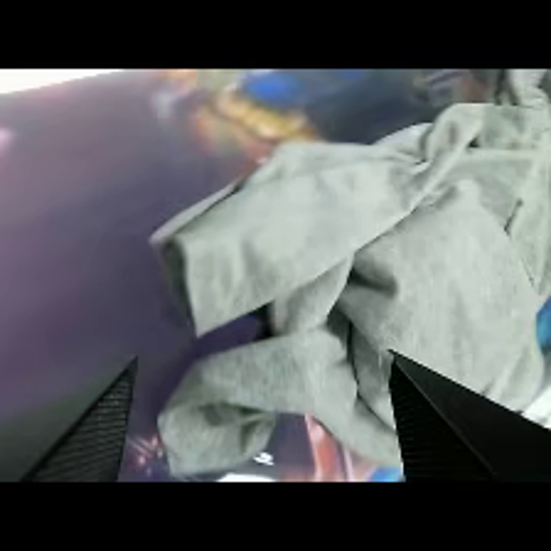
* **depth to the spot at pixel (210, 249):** 357 mm
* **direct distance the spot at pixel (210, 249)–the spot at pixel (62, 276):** 86 mm
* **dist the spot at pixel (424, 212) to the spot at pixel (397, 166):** 42 mm
